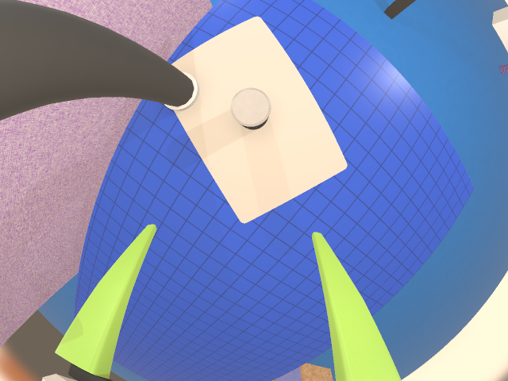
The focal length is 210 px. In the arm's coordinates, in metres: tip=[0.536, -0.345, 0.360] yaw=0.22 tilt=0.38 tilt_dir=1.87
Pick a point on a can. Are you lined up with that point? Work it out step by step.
Can: pixel (251, 108)
Where the gripper would land: (253, 161)
Error right in the picture ≈ -0.004 m
Error up in the picture ≈ 0.099 m
Picture right, in the arm's axes = (cos(yaw), sin(yaw)) = (cos(0.22), sin(0.22)) = (0.976, 0.218)
Picture up, in the arm's axes = (-sin(yaw), cos(yaw)) = (-0.218, 0.976)
Move = error right * picture right + error up * picture up = -0.004 * (0.976, 0.218) + 0.099 * (-0.218, 0.976) = (-0.025, 0.096) m
New position = tip + move = (0.536, -0.345) + (-0.025, 0.096) = (0.511, -0.249) m
Distance to move = sqrt((-0.025)^2 + 0.096^2) = 0.099 m
Lined up (within 0.02 m)? 0.099 >= 0.02, so no
